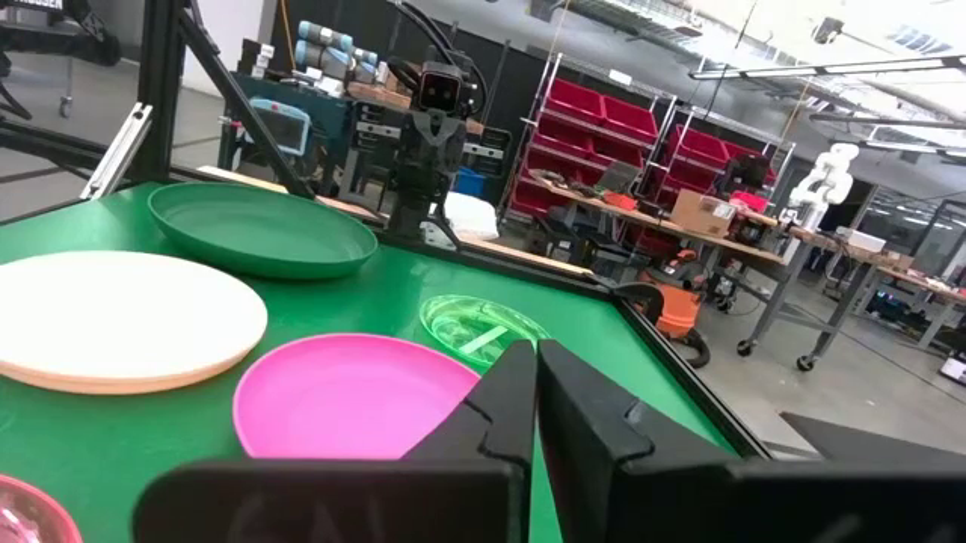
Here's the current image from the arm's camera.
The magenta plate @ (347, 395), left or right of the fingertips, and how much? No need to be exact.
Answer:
Left: 12 cm
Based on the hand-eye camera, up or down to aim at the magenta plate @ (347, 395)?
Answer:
Down
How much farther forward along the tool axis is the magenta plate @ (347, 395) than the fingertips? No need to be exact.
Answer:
22 cm
